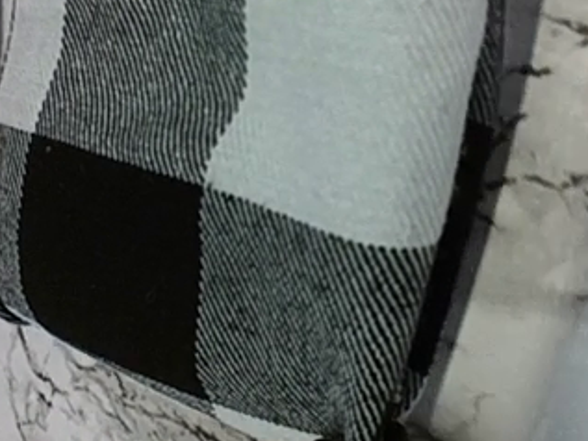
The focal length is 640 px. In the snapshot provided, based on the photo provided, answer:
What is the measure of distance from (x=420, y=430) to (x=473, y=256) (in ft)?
0.103

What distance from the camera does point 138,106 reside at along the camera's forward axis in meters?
0.119

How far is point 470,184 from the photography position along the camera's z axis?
9.4cm

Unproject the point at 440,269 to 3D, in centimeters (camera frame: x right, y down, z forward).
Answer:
(2.2, 0.8, 9.6)

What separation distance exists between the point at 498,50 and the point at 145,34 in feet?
0.216

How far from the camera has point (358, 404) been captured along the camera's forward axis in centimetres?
9.6

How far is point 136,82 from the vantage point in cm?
11.9

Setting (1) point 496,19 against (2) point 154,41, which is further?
(2) point 154,41

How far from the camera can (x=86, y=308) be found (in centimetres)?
13.2

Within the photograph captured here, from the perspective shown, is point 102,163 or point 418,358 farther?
point 102,163

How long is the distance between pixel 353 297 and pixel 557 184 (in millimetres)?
34

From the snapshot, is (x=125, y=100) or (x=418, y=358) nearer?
(x=418, y=358)

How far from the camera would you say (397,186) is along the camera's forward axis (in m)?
0.088

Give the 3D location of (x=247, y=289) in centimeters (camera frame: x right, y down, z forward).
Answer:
(-0.8, 1.2, 10.7)

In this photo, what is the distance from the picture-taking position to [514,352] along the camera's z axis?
0.092 m

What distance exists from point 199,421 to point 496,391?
0.217 feet

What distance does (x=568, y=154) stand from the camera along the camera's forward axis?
86 mm

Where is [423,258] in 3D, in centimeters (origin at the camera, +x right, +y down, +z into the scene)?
(1.8, 0.6, 9.0)

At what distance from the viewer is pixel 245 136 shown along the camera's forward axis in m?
0.104

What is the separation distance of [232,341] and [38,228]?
2.34 inches

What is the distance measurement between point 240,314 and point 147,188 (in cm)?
3.1
